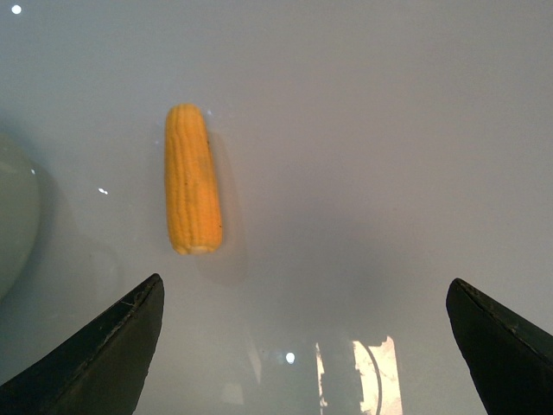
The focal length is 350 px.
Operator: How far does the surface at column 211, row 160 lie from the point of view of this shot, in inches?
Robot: 13.5
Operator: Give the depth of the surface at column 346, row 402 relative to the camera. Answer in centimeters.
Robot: 30.8
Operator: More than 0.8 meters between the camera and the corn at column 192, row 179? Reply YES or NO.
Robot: NO
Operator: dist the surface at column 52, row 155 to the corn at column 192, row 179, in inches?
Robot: 8.7
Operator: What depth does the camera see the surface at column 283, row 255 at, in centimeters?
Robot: 34.4
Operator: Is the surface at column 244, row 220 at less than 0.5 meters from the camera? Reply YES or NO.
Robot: YES
